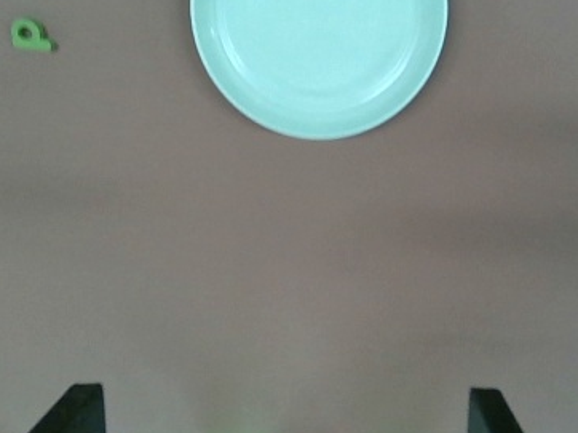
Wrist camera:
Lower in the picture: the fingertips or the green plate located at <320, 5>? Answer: the fingertips
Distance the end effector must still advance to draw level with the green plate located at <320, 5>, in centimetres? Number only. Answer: 35
